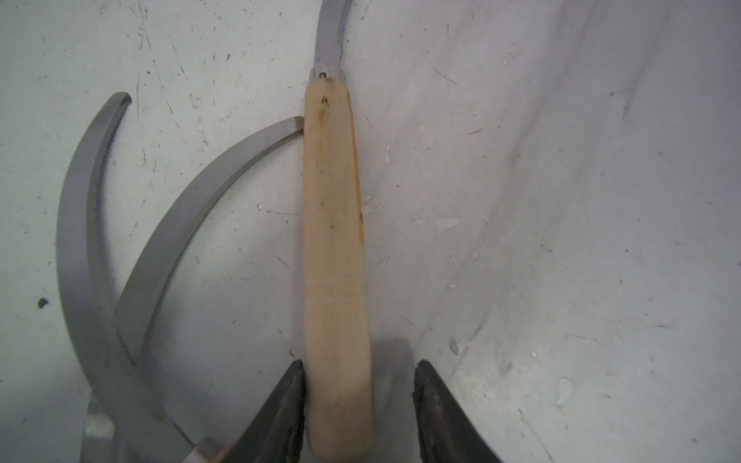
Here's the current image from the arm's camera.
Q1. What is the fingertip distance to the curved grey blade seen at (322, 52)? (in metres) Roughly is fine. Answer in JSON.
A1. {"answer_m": 0.14}

